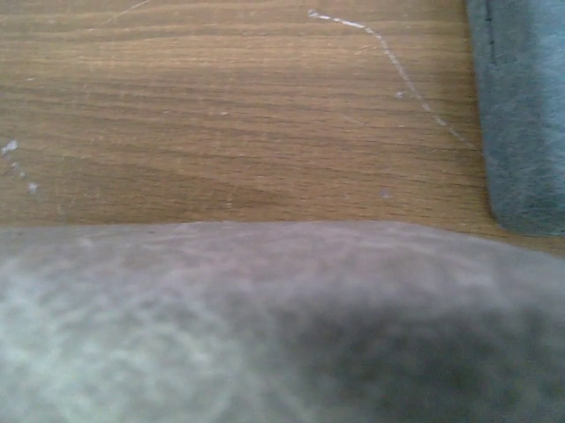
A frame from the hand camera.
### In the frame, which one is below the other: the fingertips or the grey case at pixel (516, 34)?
The fingertips.

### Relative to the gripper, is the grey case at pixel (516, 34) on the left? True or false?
False.

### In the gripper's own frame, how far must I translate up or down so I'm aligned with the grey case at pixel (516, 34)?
Up 7.4 cm.

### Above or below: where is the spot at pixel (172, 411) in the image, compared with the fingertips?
Below.

